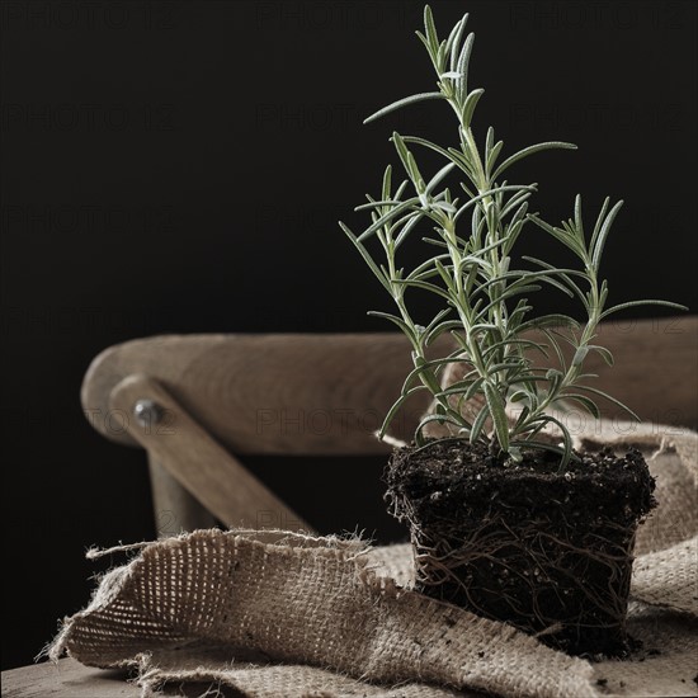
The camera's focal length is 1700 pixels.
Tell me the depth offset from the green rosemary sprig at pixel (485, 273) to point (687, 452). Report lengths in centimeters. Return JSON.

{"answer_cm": 10.2}

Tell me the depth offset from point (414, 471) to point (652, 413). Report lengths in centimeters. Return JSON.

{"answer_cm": 35.7}

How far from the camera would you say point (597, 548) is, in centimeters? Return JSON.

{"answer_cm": 64.7}

